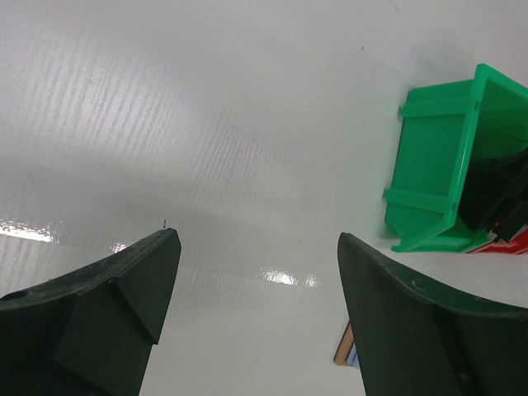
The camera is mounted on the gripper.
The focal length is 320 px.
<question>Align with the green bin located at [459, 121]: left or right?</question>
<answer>Right</answer>
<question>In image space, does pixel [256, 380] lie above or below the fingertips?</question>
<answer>Below</answer>
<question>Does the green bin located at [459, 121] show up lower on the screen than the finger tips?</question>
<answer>No</answer>
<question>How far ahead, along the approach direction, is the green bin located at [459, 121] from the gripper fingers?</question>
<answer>15.6 centimeters</answer>
